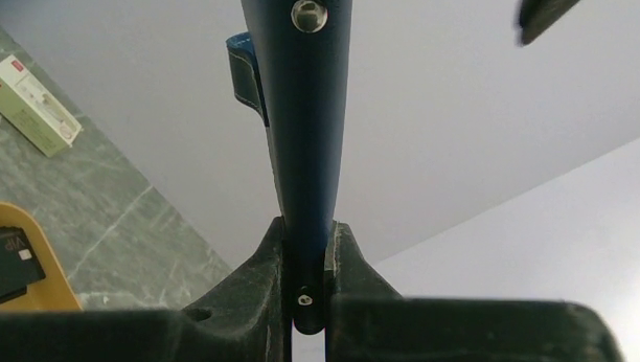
Operator: Tell me the distance from the viewpoint to the surface at (596, 188). Measure in centimetres.
Robot: 79.4 cm
Operator: The surface at (448, 242) vs the surface at (487, 22), which is nearer the lens?
Robot: the surface at (487, 22)
Operator: If you stretched a string from the surface at (448, 242) straight to the surface at (487, 22), how long would it be, in centimetres?
Robot: 40.9 cm
Operator: How much farther from the viewer is the surface at (626, 177) than the surface at (400, 12), in centimetres?
Robot: 12.6 cm
Operator: Need depth of the surface at (82, 354) from the camera. Measure in centimetres.
Robot: 3.2 cm
